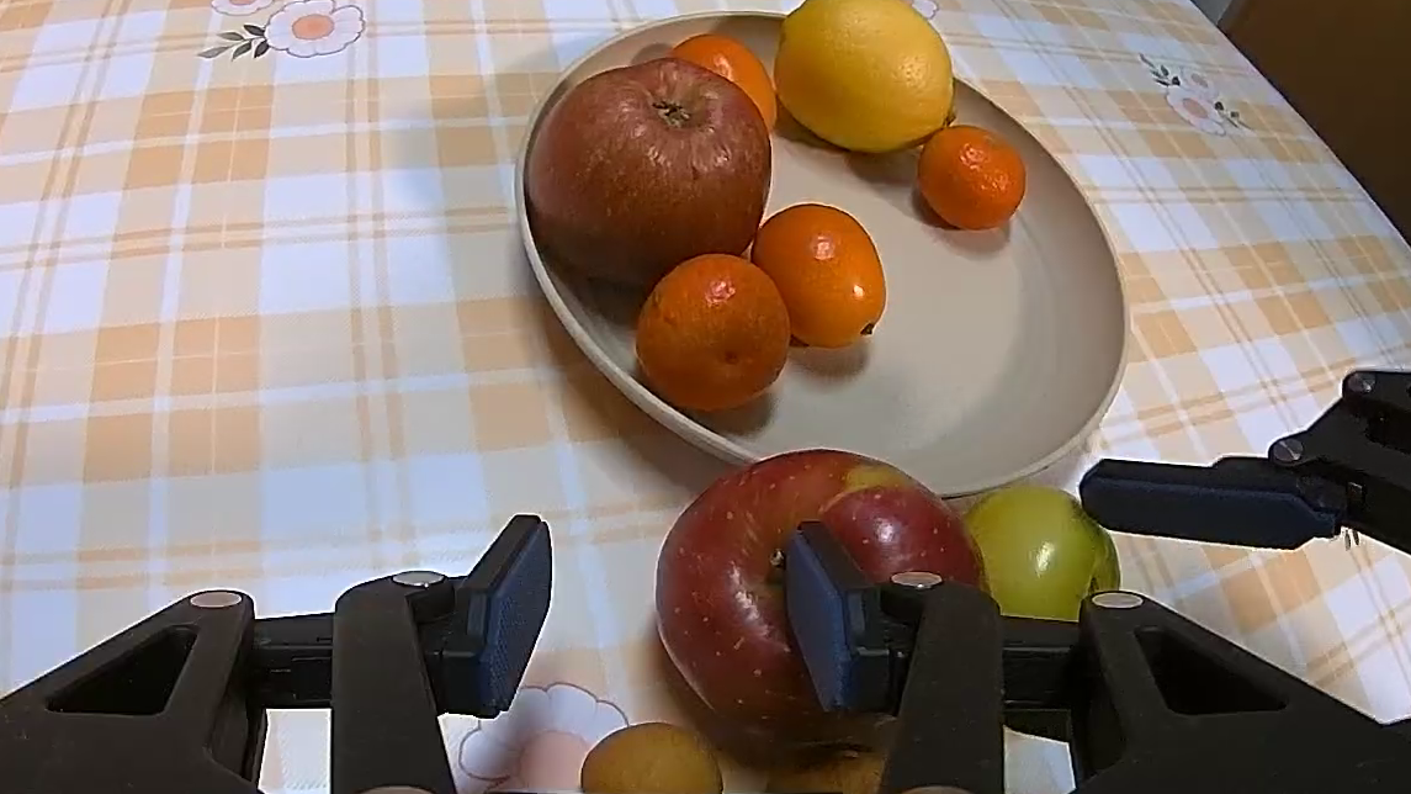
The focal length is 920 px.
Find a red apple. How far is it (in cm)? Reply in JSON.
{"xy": [647, 162], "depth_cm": 22.7}
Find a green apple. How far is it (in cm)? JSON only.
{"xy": [1044, 551], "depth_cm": 19.3}
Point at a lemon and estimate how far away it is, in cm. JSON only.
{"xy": [859, 67], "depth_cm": 28.9}
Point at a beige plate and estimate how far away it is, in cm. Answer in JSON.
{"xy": [990, 368], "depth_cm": 27.5}
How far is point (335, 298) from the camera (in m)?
0.249
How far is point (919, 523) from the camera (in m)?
0.157
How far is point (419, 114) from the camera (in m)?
0.302
